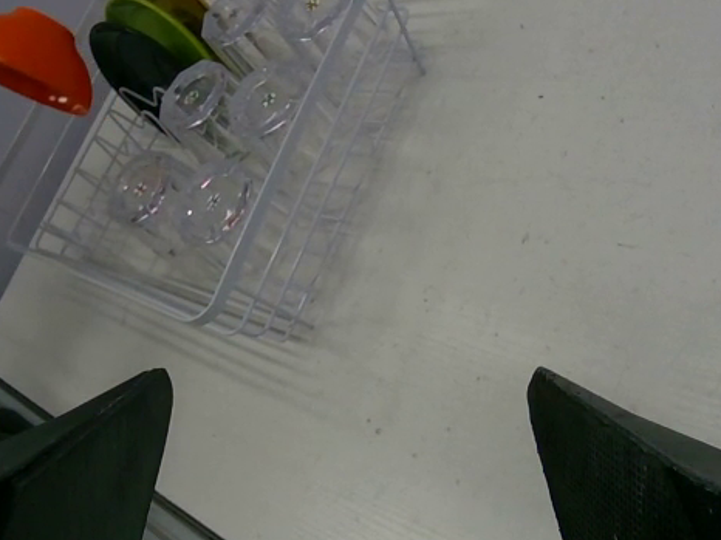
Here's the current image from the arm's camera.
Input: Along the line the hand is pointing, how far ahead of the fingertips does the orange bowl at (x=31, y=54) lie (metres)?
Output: 0.349 metres
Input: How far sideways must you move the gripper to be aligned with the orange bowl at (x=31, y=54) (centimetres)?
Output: left: 24.3 centimetres
